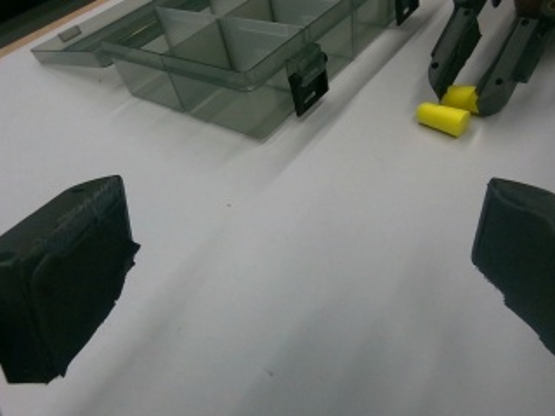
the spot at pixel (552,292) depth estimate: 64 mm.
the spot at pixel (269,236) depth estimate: 162 mm.
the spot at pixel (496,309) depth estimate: 126 mm.
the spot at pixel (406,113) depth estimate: 202 mm.
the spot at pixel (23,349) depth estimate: 62 mm.
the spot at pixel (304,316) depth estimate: 135 mm.
